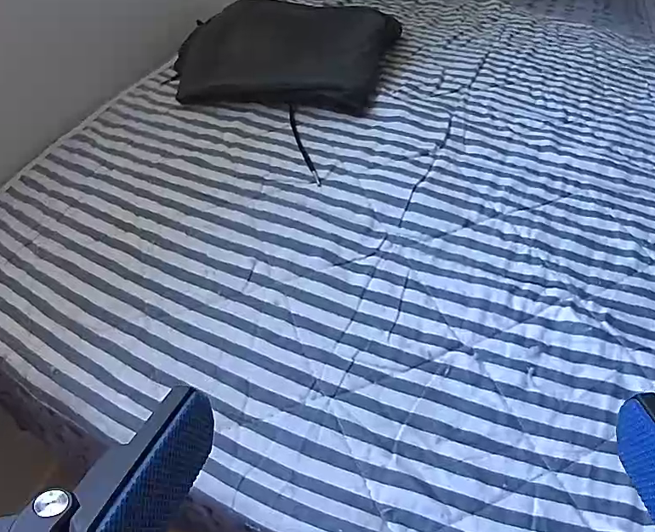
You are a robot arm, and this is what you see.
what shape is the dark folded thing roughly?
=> roughly rectangular
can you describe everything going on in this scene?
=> a striped grey-blue and white quilt is spread over what looks like a bed, next to a plain pale wall. a dark folded fabric item sits near the wall with a thin dark cord sticking out of it. two gripper fingers with blue textured pads poke in at the bottom corners.
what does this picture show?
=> it shows a dark folded item with a cord lying on a striped quilt, with a gripper's blue-padded fingers in the foreground.
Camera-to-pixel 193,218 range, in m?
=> 0.559 metres.
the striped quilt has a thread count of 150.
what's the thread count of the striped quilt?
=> 150
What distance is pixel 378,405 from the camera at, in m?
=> 0.395 metres.
